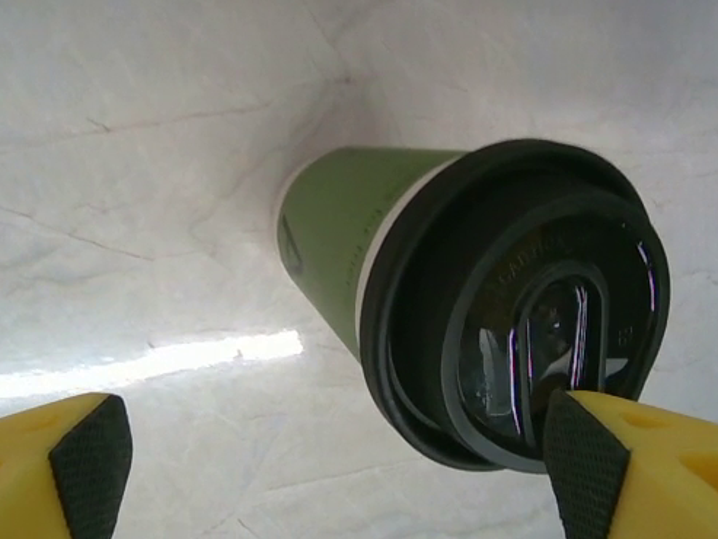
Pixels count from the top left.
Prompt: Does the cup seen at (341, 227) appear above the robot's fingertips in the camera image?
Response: Yes.

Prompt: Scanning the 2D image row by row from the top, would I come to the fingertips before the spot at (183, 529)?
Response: Yes.

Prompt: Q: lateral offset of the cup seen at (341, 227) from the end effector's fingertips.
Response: 0.2 centimeters right.

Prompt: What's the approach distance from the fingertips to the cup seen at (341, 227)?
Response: 7.6 centimeters.

